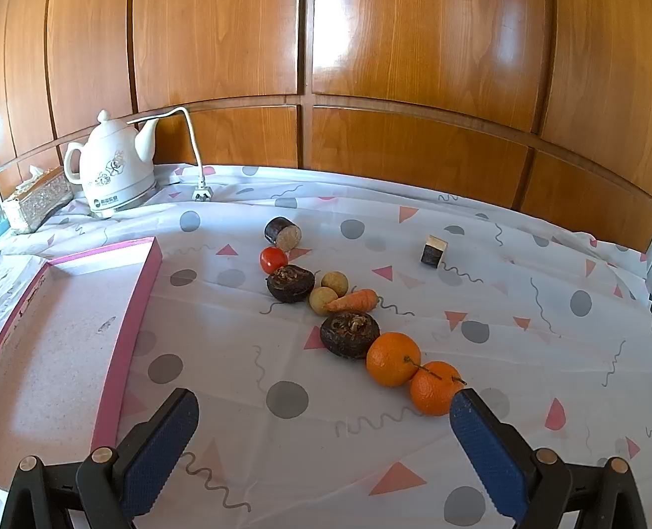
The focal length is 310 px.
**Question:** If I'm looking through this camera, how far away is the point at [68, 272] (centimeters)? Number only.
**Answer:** 30.3

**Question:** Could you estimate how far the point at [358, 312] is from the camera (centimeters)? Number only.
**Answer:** 25.2

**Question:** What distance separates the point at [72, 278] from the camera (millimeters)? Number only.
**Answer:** 301

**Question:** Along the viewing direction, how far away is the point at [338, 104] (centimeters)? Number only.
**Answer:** 45.8

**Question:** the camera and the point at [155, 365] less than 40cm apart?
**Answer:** yep

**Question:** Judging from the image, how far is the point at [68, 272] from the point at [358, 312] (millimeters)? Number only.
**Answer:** 376

